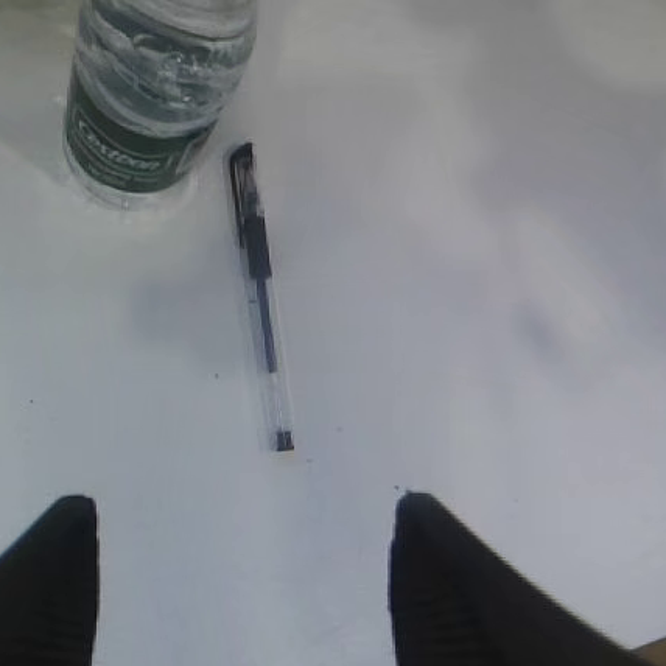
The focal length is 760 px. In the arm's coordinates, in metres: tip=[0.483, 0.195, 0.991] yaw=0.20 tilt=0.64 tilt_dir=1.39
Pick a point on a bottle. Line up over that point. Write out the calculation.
Bottle: at (147, 86)
Spot straight below the gripper: (103, 528)
Gap right in the image ≈ -0.002 m
Gap up in the image ≈ 0.149 m
Image right, in the arm's axes = (cos(yaw), sin(yaw)) = (cos(0.20), sin(0.20)) = (0.980, 0.199)
Image up, in the arm's axes = (-sin(yaw), cos(yaw)) = (-0.199, 0.980)
Move = gap right × image right + gap up × image up = -0.002 × (0.980, 0.199) + 0.149 × (-0.199, 0.980) = (-0.032, 0.146) m
New position = tip + move = (0.483, 0.195) + (-0.032, 0.146) = (0.451, 0.341) m
Distance to move = √((-0.032)² + 0.146²) = 0.149 m
Already lined up (within 0.02 m)? 0.149 ≥ 0.02, so no
